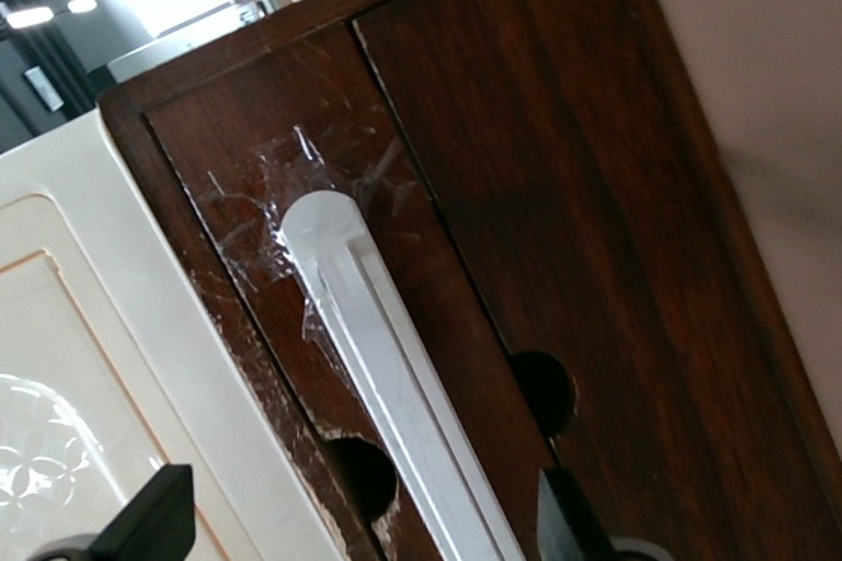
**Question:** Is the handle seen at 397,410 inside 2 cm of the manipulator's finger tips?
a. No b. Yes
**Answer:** a

